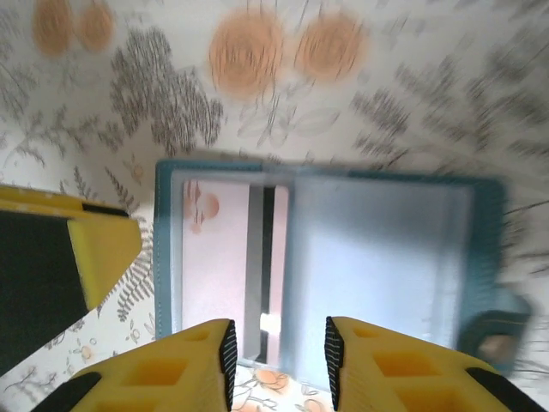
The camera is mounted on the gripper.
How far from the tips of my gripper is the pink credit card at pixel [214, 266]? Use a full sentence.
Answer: The distance separating the pink credit card at pixel [214, 266] from the fingertips is 8.0 centimetres.
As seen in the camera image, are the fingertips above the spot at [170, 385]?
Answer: Yes.
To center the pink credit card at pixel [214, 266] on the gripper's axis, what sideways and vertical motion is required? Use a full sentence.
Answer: The gripper should go 3.1 centimetres to the left and 2.6 centimetres down.
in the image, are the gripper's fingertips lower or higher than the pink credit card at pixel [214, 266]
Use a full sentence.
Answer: In the image, the gripper's fingertips appear lower than the pink credit card at pixel [214, 266].
